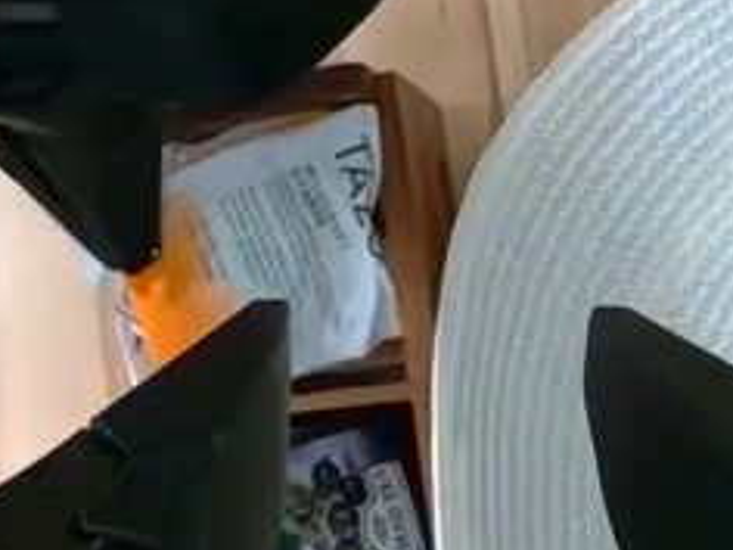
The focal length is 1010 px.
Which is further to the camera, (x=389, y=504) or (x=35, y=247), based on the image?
(x=35, y=247)

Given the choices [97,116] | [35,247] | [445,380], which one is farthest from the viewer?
[35,247]

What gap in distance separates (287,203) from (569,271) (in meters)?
0.084

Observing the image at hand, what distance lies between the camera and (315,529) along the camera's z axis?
27.3cm

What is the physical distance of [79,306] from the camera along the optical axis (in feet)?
1.136

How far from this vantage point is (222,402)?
8.1 cm

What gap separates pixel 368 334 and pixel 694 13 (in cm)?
13.0

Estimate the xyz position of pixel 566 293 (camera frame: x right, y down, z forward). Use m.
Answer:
(0.057, 0.005, 0.290)

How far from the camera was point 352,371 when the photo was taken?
10.78 inches

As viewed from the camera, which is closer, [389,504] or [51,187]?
[51,187]

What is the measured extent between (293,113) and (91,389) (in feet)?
0.441

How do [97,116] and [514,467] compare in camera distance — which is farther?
[514,467]

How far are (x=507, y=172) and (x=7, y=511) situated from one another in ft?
0.791

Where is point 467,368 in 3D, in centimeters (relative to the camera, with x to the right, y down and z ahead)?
(2.7, 2.4, 27.4)

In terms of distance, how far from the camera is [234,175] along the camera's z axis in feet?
0.876

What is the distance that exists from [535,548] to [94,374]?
0.513 feet

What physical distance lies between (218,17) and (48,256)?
0.224 metres

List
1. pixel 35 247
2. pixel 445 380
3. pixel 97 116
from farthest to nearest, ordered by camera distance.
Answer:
pixel 35 247
pixel 445 380
pixel 97 116

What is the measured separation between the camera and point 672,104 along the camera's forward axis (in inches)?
11.13

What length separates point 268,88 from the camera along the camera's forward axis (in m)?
0.157

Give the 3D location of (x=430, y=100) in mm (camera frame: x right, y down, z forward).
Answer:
(19, -53, 301)

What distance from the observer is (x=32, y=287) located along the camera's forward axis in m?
0.352

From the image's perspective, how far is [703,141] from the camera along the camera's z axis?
0.280m
